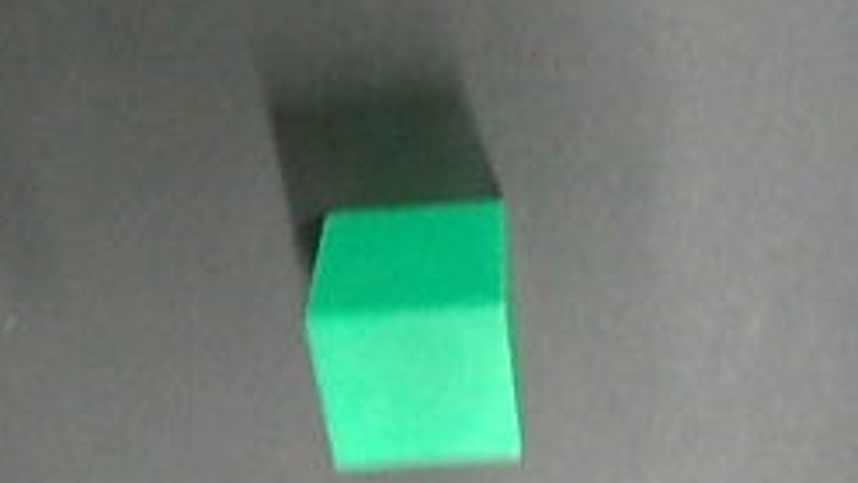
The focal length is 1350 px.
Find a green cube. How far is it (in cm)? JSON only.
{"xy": [415, 352], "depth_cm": 23.5}
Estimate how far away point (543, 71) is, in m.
0.24
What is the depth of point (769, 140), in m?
0.25
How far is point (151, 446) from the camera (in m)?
0.29
